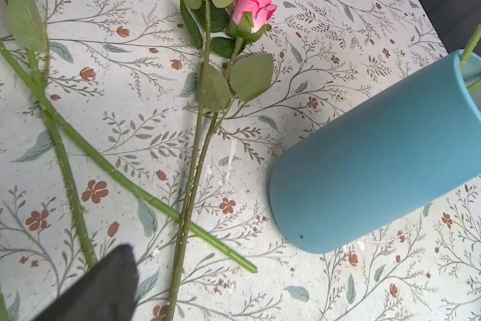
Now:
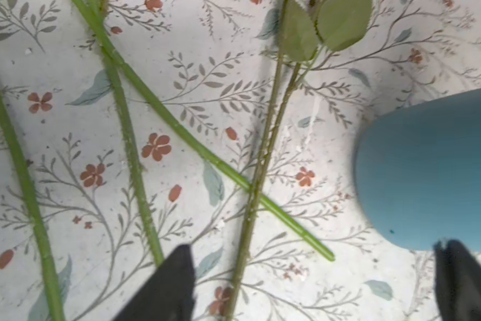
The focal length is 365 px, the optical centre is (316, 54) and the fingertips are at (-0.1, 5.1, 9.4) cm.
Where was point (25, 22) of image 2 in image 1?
out of view
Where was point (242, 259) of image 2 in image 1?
[176, 279]
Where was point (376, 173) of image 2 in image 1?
[286, 195]
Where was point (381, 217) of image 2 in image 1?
[294, 230]
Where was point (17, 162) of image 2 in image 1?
out of view
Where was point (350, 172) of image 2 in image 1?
[265, 198]
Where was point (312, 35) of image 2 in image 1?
[225, 90]
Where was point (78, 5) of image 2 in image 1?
[23, 78]
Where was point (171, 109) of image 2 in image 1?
[108, 158]
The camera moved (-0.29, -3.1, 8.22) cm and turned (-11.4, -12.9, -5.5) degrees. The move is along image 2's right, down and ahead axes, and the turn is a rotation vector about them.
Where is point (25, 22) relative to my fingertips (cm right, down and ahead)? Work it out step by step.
Match in image 1: out of view, so can't triangulate
Estimated depth ≈ 22.0 cm
Right of the camera = (x - centre x) × depth / focal length = (25 - 316) × 22.0 / 365 = -17.5 cm
Down from the camera = (y - centre y) × depth / focal length = (22 - 54) × 22.0 / 365 = -1.9 cm
Offset = (right, down, depth) - fingertips = (-17.5, -1.9, 22.0) - (-0.1, 5.1, 9.4) = (-17.4, -7.0, 12.6) cm
Between the fingers? no
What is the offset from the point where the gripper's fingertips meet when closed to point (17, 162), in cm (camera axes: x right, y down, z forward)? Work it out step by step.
Match in image 1: out of view, so can't triangulate
Estimated depth ≈ 19.3 cm
Right of the camera ≈ -15.8 cm
Down from the camera ≈ 5.4 cm
Offset = (right, down, depth) - fingertips = (-15.8, 5.4, 19.3) - (-0.1, 5.1, 9.4) = (-15.7, 0.3, 9.9) cm
Between the fingers? no
